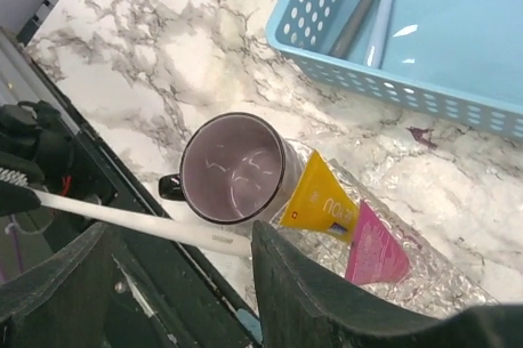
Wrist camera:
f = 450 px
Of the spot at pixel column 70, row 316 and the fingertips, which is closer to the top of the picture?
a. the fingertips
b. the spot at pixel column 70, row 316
a. the fingertips

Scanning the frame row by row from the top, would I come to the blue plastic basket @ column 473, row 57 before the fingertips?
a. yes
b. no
a. yes

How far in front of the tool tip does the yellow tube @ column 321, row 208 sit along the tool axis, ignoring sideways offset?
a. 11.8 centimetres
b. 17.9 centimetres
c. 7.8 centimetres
c. 7.8 centimetres

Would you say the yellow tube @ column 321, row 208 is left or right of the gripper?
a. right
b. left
a. right

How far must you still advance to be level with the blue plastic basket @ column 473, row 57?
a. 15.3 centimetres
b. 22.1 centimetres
b. 22.1 centimetres

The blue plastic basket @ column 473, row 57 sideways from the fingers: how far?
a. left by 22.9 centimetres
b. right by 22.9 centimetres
b. right by 22.9 centimetres

